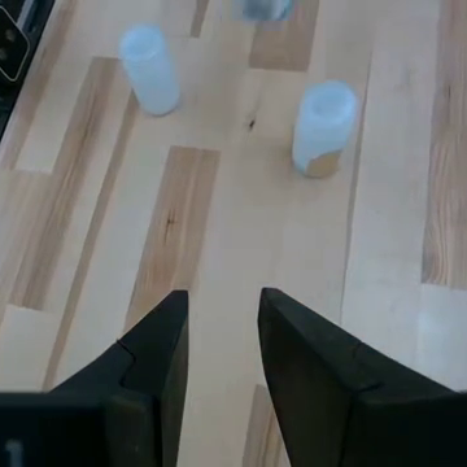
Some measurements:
**Question:** How far from the camera would you say the small pale translucent bottle located at (326, 122) is?
**Answer:** Maybe 235mm.

**Question:** the small pale translucent bottle located at (326, 122), width
**Answer:** It measures about 32mm.

**Question:** What's the physical length of the small pale translucent bottle located at (326, 122)?
**Answer:** Around 64mm long.

